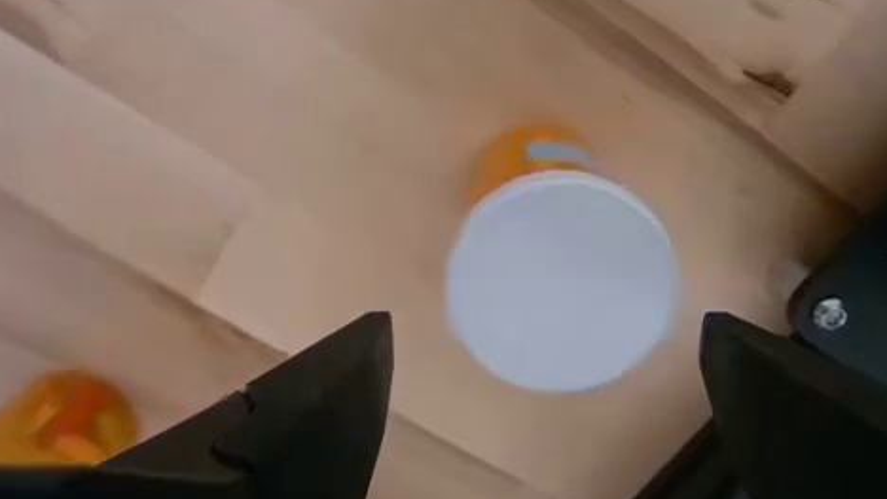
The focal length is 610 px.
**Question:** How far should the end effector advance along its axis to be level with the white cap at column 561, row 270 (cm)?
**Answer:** approx. 0.7 centimeters

